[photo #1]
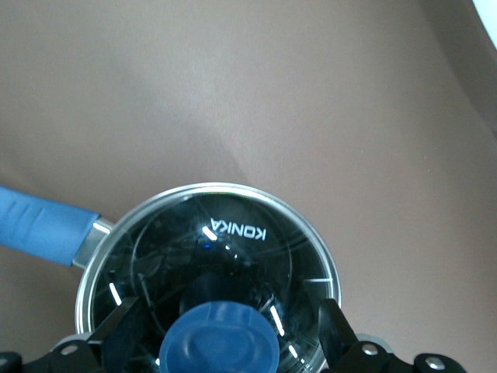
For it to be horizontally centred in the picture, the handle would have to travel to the right.
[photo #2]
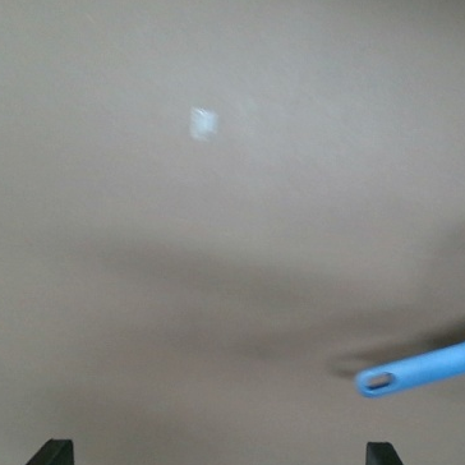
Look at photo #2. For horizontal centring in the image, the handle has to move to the left.
